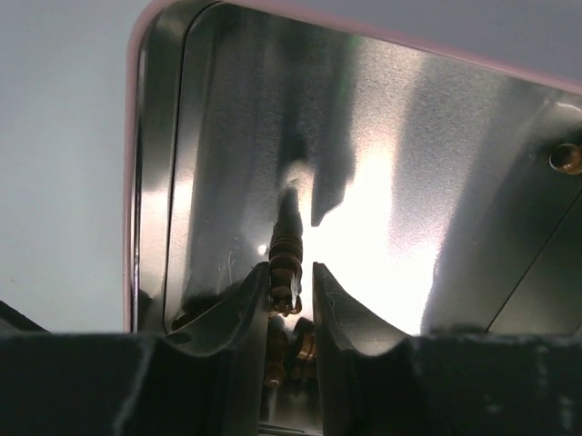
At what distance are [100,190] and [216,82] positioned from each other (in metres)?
0.072

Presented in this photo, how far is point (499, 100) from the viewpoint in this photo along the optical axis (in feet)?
0.457

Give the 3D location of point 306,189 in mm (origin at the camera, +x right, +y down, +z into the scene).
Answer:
(6, -14, 157)

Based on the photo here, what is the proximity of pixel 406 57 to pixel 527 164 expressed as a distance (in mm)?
73

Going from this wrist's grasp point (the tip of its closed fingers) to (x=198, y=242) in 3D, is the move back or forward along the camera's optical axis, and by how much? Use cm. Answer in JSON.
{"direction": "forward", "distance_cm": 1.9}

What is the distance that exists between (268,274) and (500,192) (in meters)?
0.110

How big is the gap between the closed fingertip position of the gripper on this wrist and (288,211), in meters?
0.025

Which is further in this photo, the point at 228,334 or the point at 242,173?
the point at 242,173

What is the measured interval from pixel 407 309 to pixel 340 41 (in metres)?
0.137

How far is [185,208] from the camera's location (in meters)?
0.159

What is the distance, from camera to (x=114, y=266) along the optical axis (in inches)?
6.96

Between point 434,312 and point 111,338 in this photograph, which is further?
point 434,312

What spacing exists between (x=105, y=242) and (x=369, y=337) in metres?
0.144

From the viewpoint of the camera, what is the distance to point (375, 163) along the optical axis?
0.496 feet

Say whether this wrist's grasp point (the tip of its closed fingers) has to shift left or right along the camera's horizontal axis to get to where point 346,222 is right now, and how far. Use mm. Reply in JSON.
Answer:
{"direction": "right", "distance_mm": 26}

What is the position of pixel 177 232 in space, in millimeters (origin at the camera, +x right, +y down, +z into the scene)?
(-54, 6, 165)

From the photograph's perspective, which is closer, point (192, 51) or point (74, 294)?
point (192, 51)

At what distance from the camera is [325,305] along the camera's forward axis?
0.097 m

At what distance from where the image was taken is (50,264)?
17.6cm

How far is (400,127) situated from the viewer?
144mm

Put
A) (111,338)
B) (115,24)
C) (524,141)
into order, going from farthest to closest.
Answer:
1. (524,141)
2. (115,24)
3. (111,338)

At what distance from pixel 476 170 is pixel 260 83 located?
0.099 metres

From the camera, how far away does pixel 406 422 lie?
0.104 ft

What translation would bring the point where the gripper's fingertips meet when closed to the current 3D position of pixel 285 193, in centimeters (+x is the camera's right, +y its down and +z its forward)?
(-0.2, -3.0, 0.8)

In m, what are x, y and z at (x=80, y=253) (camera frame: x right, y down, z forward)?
(-0.105, 0.016, 0.173)

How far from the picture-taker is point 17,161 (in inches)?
5.89

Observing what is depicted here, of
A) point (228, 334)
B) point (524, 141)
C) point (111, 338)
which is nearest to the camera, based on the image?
point (111, 338)
